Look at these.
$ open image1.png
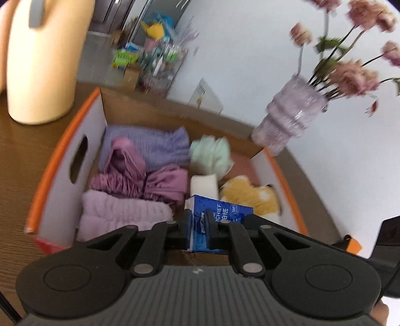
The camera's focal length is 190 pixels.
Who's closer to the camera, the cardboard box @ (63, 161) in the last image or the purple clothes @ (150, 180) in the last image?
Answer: It's the cardboard box.
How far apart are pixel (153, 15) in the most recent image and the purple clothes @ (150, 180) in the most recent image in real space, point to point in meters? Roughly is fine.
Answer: It comes to 2.63 m.
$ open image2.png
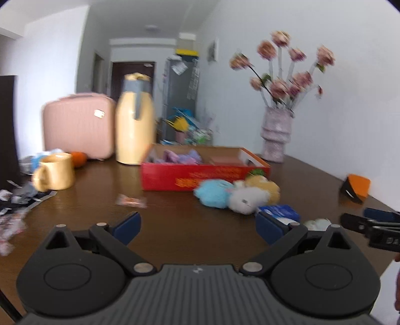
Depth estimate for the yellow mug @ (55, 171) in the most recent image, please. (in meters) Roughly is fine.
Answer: About 0.36 m.
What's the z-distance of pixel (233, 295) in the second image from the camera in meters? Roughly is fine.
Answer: Around 0.04 m.
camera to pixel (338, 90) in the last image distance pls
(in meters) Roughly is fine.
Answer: Its depth is about 0.58 m.
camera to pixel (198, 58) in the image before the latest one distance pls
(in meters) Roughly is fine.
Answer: Around 1.42 m.
